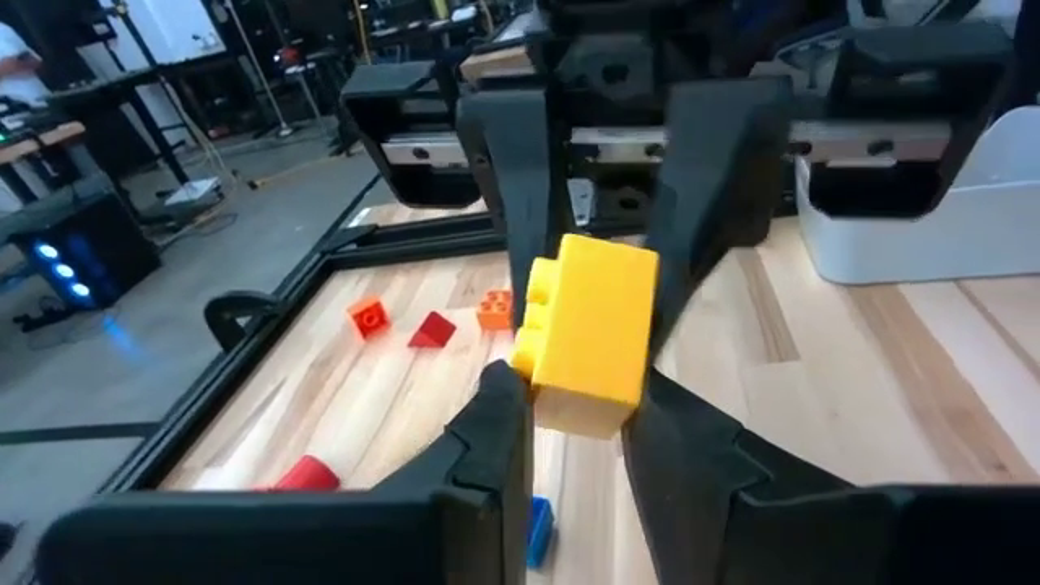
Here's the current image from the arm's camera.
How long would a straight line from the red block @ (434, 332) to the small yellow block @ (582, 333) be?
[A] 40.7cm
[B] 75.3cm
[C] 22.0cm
A
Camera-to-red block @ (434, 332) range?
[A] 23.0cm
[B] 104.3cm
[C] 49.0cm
C
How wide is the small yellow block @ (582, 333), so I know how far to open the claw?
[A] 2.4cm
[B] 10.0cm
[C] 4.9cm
A
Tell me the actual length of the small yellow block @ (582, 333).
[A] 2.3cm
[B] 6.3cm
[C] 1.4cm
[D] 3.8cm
D
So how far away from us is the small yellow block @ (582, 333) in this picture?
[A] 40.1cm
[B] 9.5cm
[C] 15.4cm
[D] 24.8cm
B
